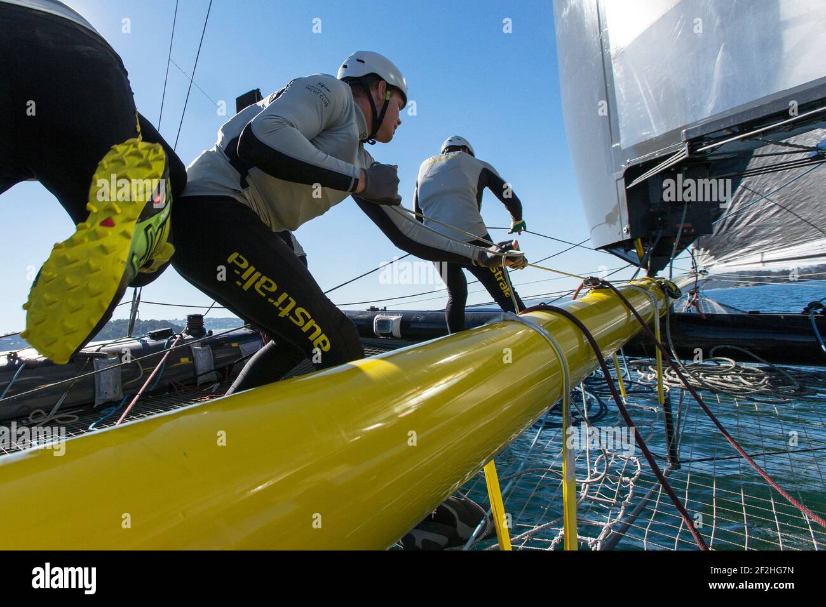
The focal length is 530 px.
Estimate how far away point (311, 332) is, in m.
1.682
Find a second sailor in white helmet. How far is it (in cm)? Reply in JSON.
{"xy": [288, 195], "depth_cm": 180.4}
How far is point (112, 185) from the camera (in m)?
1.179
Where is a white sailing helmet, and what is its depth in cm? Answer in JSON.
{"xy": [373, 67], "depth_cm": 210.0}
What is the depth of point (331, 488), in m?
0.734
